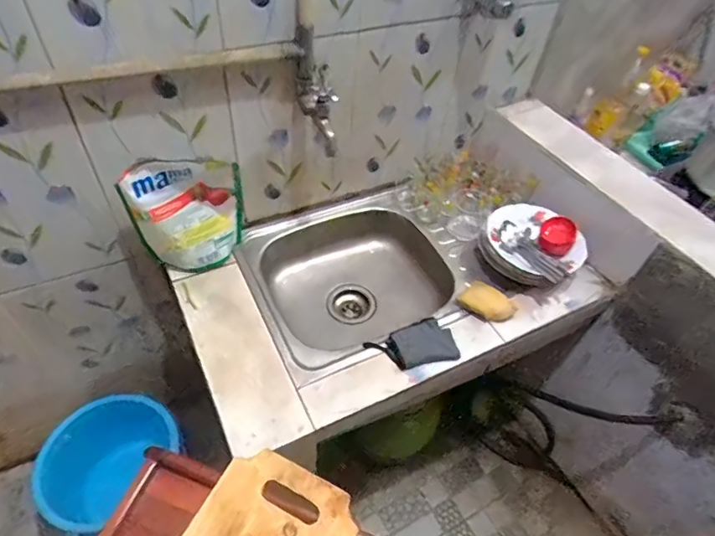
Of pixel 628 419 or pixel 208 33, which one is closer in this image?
pixel 208 33

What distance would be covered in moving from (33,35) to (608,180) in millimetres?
1037

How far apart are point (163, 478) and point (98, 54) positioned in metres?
0.661

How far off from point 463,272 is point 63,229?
780 millimetres

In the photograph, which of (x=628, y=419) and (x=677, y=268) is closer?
(x=677, y=268)

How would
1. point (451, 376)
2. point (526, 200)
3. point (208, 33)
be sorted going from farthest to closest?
point (526, 200) → point (451, 376) → point (208, 33)

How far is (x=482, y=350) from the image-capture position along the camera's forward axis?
92.9 centimetres

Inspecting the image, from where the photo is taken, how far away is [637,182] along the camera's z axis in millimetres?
1010

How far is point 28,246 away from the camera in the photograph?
85.8 cm

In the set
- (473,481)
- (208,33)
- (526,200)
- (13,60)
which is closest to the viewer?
(13,60)

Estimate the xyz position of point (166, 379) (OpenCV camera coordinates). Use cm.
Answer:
(-49.7, 29.1, 125.3)

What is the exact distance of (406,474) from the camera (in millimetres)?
1402

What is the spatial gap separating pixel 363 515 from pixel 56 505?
0.733 m

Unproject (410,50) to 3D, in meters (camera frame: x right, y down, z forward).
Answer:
(0.103, -0.424, 0.940)

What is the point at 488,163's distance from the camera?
1151mm

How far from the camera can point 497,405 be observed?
143.0cm

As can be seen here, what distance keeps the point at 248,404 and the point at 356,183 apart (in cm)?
55.4

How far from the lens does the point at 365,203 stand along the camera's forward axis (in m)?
1.143

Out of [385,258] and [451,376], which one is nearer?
[451,376]

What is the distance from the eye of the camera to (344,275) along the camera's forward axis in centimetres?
113.3

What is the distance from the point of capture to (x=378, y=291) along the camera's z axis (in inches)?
43.94

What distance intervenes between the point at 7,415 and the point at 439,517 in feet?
3.695

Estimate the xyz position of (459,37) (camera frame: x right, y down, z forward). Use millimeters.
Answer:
(199, -450, 940)
